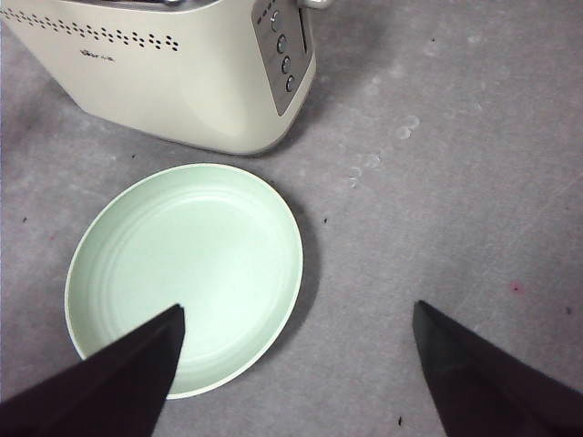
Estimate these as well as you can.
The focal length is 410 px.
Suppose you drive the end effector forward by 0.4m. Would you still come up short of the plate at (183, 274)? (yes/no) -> No.
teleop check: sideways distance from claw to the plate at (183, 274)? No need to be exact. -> Lining my fingers up with the plate at (183, 274) takes a sideways move of 0.10m left.
